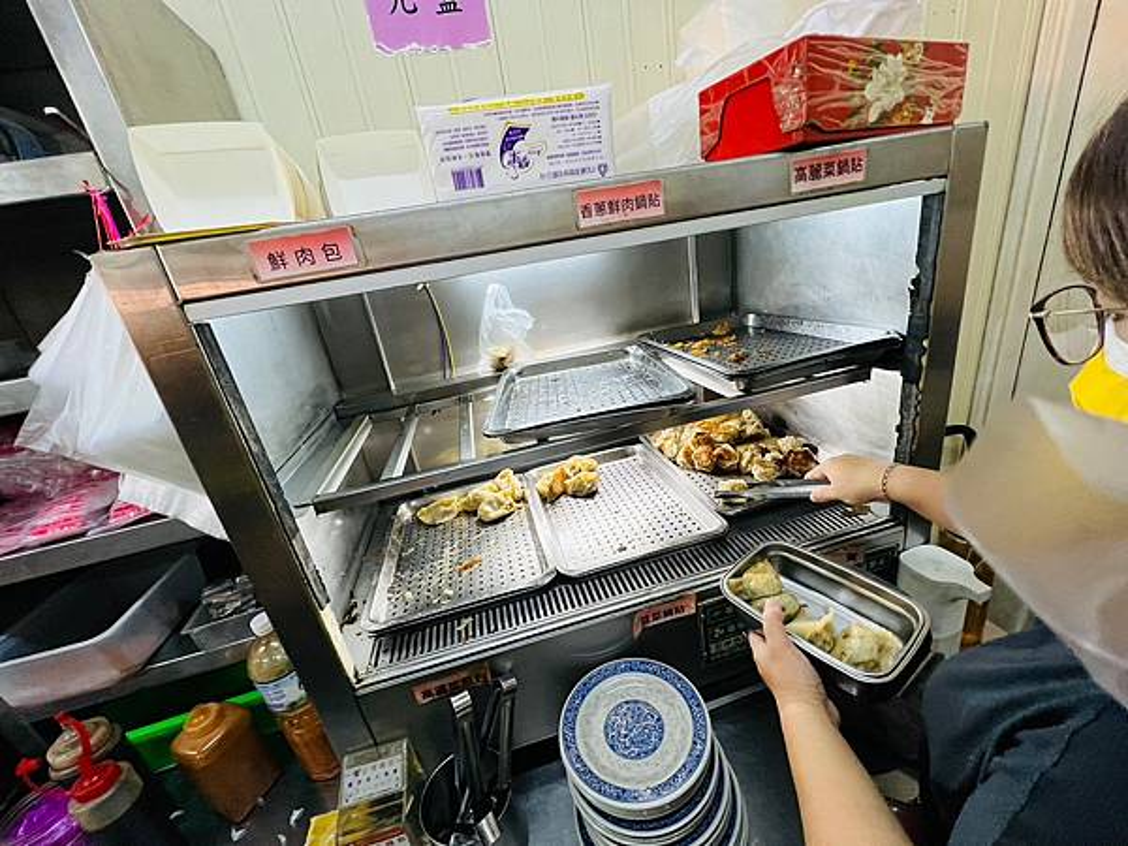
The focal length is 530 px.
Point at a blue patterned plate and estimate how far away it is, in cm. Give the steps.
Position in the image: (636, 737)
Edges: (623, 660), (649, 816)
Apparent size = sqrt((649 - 623)^2 + (816 - 660)^2) = 158 px
Physical size: about 18.4 cm
Distance = focal length * physical size / apparent size = 530 * 18.4 / 158 = 61.7 cm
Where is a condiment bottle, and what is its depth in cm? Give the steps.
Position in the image: (290, 702)
Edges: (250, 621), (328, 779)
Apparent size = sqrt((328 - 250)^2 + (779 - 621)^2) = 176 px
Physical size: about 24.8 cm
Distance = focal length * physical size / apparent size = 530 * 24.8 / 176 = 74.7 cm
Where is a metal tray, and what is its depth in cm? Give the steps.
Position in the image: (779, 346)
Edges: (643, 343), (899, 344)
Apparent size = sqrt((899 - 643)^2 + (344 - 343)^2) = 256 px
Physical size: about 38.7 cm
Distance = focal length * physical size / apparent size = 530 * 38.7 / 256 = 80.1 cm
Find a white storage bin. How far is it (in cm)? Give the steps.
Position in the image: (215, 175)
Edges: (134, 160), (305, 200)
Apparent size = sqrt((305 - 134)^2 + (200 - 160)^2) = 176 px
Physical size: about 17.2 cm
Distance = focal length * physical size / apparent size = 530 * 17.2 / 176 = 51.8 cm
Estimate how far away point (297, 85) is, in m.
0.86
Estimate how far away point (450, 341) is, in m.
1.03
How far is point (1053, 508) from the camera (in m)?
0.30
